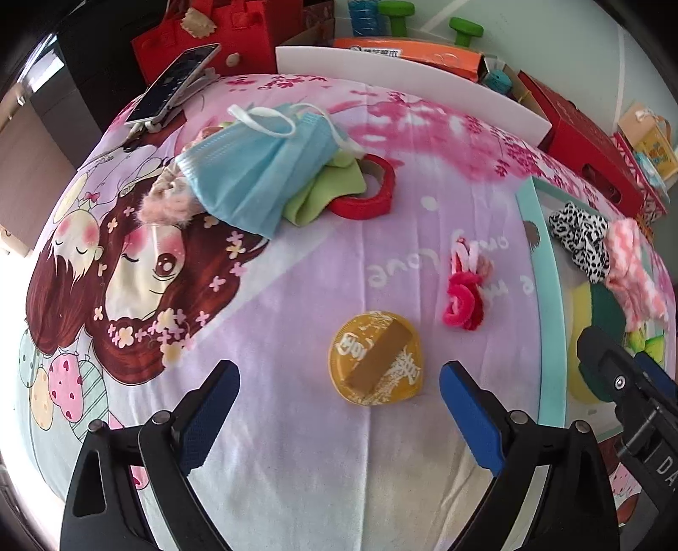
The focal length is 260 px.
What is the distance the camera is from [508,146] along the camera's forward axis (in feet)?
0.738

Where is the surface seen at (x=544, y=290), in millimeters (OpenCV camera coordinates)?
(157, -1, 152)

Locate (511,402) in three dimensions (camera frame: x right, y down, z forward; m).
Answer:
(0.117, 0.074, 0.135)

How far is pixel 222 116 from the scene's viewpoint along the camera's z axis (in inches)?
8.36

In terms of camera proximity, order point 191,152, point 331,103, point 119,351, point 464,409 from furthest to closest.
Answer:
1. point 331,103
2. point 119,351
3. point 191,152
4. point 464,409

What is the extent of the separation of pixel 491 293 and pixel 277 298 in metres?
0.145

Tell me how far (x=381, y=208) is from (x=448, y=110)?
211 mm

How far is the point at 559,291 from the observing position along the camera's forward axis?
13.3 cm

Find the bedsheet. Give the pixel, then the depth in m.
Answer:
(297,445), 0.124 m

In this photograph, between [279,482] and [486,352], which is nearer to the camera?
[279,482]

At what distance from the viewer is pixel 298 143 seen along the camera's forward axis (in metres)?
0.136

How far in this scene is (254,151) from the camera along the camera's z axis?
0.427 feet

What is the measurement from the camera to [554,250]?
178 millimetres

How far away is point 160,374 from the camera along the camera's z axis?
0.429 feet

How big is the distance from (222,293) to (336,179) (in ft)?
0.345

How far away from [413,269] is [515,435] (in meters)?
0.121

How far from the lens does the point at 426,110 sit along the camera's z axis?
0.759 ft

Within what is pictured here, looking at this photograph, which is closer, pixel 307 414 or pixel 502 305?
pixel 307 414
